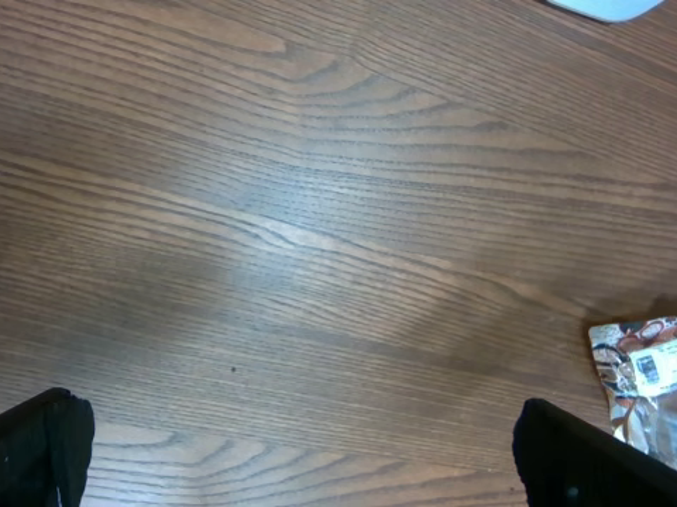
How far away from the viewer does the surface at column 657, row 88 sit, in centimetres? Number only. 42.0
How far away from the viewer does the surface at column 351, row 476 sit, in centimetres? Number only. 36.0
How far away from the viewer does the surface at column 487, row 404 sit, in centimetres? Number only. 39.3
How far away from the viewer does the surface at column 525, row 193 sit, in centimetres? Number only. 38.6
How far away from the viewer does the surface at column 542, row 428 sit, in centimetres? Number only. 9.0
